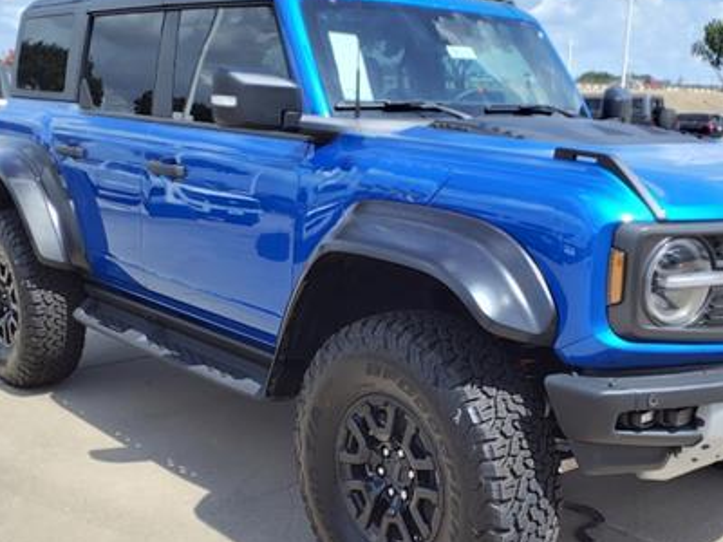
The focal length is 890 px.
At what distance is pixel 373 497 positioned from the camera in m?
2.70

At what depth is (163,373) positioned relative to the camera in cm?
510

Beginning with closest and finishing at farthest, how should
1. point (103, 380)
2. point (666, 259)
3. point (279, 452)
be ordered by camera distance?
point (666, 259) < point (279, 452) < point (103, 380)

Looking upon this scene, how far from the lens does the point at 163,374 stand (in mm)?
5072

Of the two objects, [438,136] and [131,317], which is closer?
[438,136]

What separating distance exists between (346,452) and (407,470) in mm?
249

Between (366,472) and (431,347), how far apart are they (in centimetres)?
55

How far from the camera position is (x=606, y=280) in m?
2.16

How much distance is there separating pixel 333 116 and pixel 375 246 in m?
0.71

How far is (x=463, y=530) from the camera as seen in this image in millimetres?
2341

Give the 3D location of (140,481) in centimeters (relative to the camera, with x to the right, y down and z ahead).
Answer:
(-90, 86, 369)

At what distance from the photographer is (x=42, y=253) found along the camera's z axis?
4.27 metres

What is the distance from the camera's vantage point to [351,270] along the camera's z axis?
2.85 meters

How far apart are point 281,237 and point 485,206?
0.92 m

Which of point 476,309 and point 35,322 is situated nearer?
point 476,309

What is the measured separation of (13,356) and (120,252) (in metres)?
1.00

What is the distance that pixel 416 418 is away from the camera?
2.47 m

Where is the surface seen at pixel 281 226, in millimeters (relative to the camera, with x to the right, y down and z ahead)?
(-273, -151, 3074)

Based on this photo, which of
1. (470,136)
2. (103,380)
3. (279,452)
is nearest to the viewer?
(470,136)

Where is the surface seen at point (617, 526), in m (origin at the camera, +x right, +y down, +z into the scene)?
(0.95, 0.95, 3.23)

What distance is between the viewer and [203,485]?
364 centimetres

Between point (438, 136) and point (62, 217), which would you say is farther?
point (62, 217)

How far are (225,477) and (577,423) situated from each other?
76.9 inches
